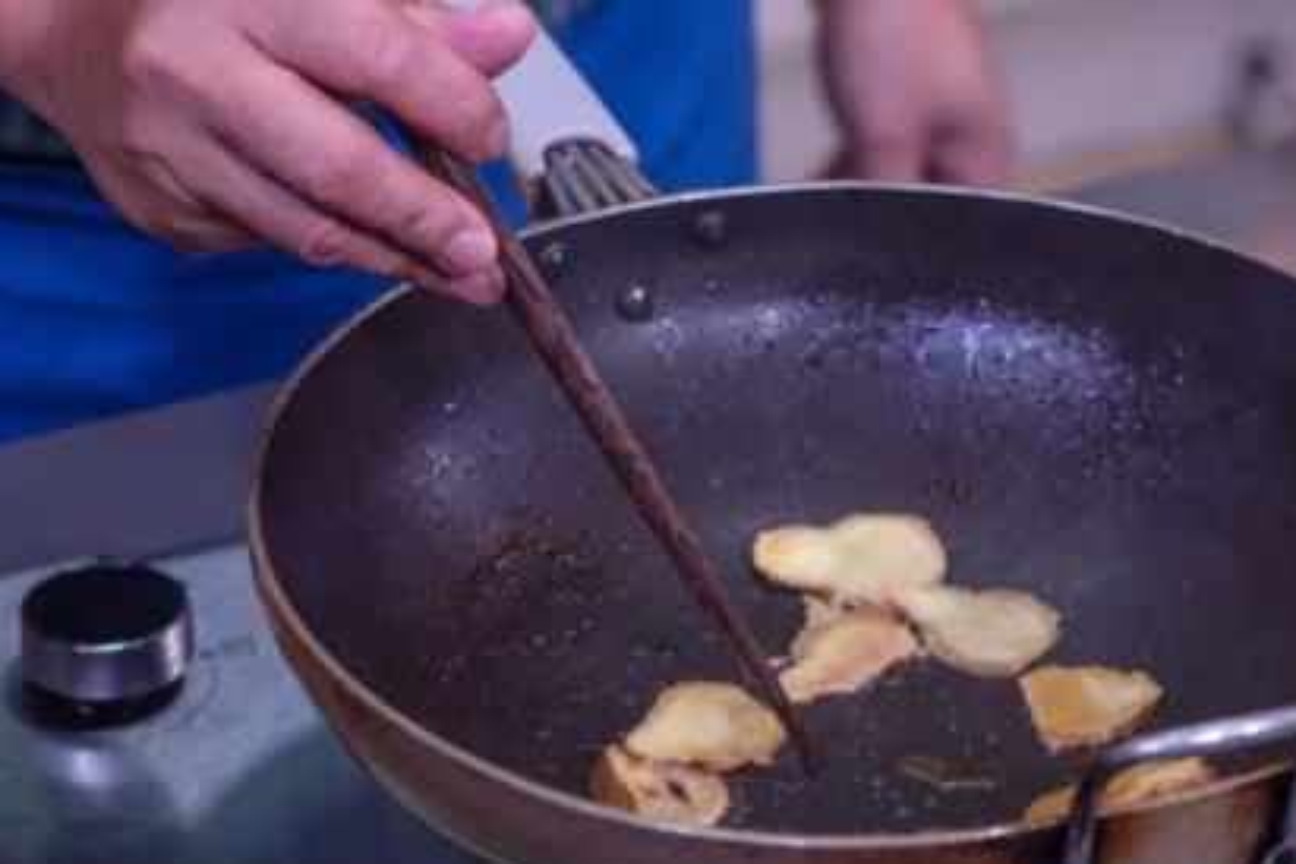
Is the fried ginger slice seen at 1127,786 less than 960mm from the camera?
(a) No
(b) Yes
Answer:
b
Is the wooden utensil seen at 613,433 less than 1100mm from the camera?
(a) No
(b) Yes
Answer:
b
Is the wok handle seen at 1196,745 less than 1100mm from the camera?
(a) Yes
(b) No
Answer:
a
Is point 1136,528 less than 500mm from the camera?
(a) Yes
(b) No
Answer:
b
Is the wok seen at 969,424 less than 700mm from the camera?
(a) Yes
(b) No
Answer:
b
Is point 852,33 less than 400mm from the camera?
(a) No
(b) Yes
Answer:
a
